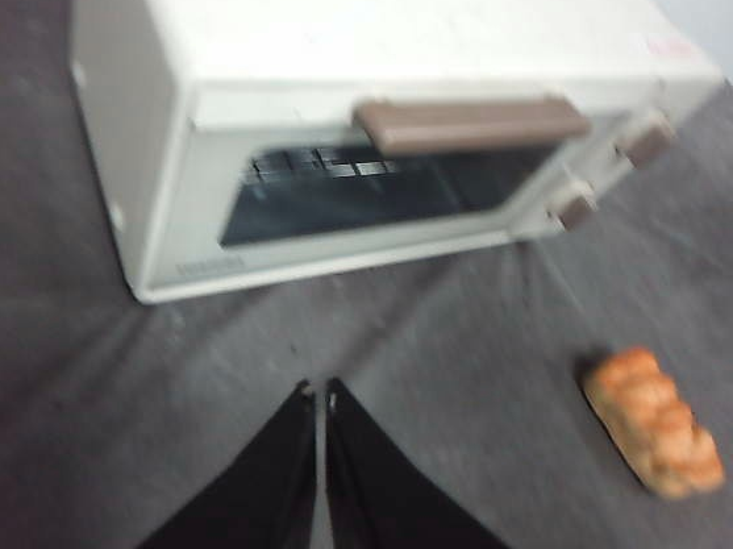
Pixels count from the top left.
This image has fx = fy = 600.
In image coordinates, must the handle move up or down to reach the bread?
Down
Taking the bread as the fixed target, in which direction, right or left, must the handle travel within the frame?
Right
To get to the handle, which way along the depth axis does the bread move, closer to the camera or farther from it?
Closer
